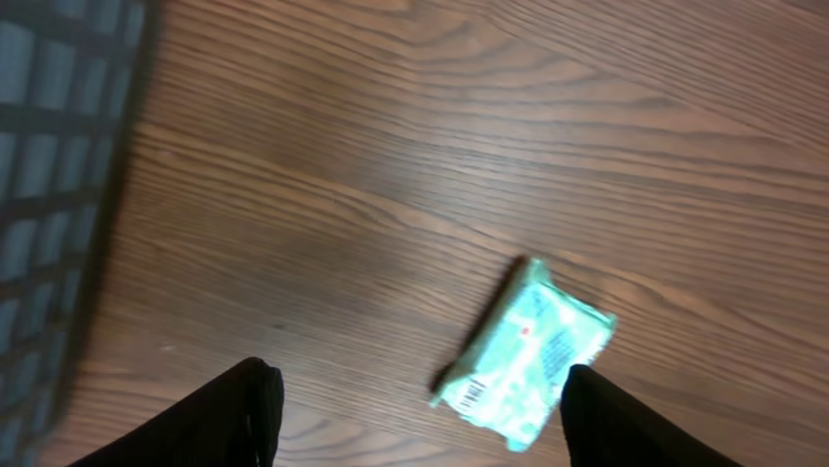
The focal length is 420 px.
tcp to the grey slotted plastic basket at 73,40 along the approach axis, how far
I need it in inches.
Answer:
Approx. 4.4 inches.
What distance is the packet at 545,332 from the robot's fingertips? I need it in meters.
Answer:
About 0.196 meters.
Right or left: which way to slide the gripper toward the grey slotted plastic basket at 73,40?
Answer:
Easy: left.
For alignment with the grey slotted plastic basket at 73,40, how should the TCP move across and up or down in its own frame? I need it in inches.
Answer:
The gripper should go 5.4 inches to the left and 2.7 inches up.
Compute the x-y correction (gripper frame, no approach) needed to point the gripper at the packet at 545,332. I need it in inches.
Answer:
The alignment correction needed for the packet at 545,332 in gripper coordinates is 3.3 inches to the right and 4.1 inches down.
